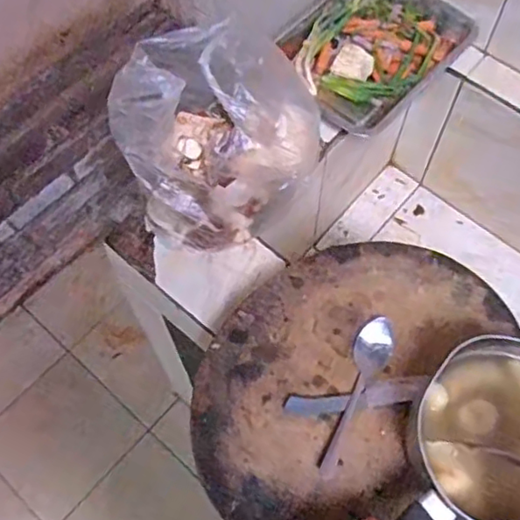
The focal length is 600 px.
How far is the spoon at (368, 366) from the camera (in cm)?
61.4
